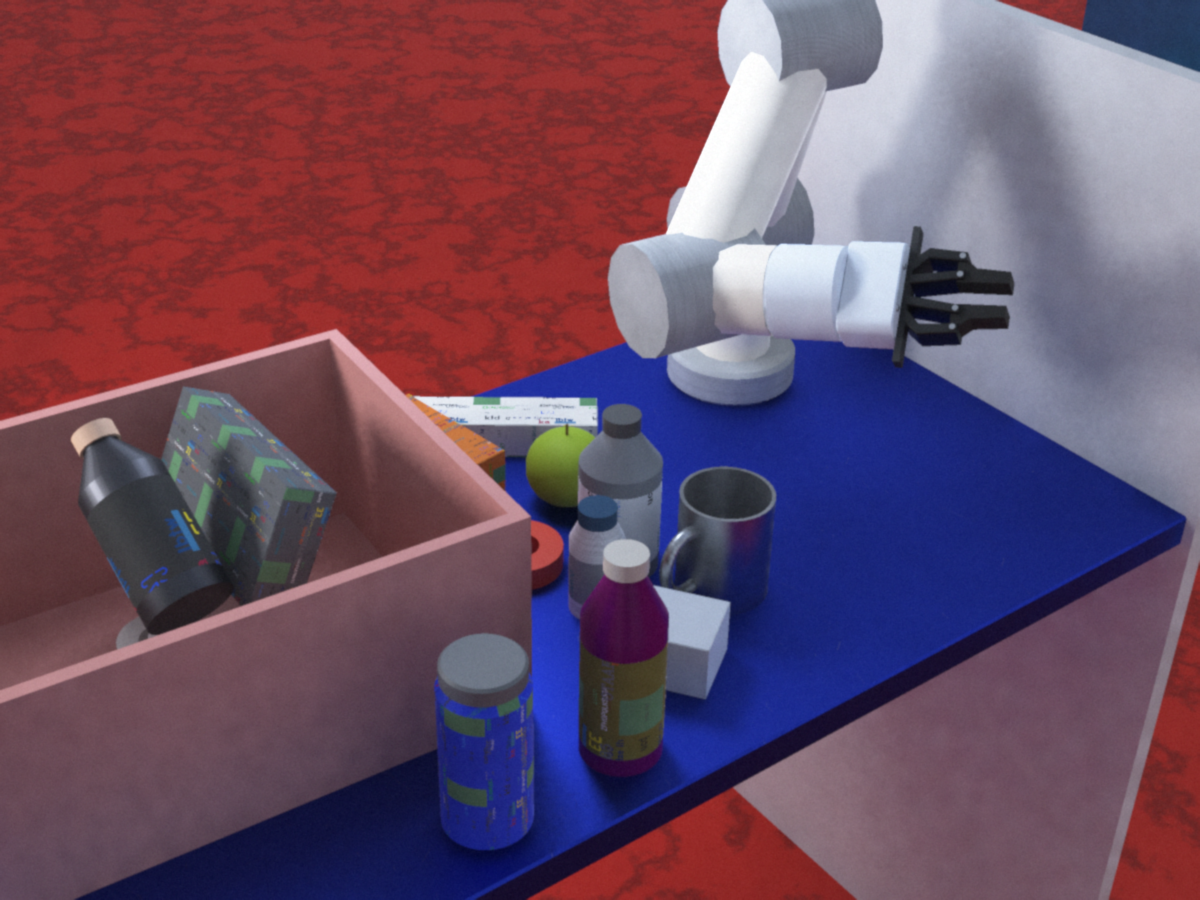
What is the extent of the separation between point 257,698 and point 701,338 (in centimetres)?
45.4

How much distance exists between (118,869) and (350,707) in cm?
17.5

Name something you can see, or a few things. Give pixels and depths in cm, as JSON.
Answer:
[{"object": "mug", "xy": [719, 543], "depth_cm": 124.9}]

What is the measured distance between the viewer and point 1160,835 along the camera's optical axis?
210.6cm

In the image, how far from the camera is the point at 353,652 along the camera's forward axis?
42.09 inches

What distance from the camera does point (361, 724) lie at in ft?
3.622

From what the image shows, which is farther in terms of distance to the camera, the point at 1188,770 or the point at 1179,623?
the point at 1188,770

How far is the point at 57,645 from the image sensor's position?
48.72 inches

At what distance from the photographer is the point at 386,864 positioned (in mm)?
1066

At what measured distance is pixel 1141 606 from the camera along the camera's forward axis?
58.39 inches

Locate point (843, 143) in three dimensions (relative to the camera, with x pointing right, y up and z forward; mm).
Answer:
(237, 298, 1608)

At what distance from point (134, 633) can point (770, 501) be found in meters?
0.488

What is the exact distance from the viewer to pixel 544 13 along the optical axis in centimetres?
476.1

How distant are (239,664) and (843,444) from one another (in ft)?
2.175

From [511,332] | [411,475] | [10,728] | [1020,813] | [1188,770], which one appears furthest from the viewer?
[511,332]

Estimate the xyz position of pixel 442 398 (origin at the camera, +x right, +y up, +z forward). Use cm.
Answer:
(-14.1, 4.6, 148.3)

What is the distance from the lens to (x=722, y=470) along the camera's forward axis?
1.297 m

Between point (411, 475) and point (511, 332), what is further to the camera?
point (511, 332)
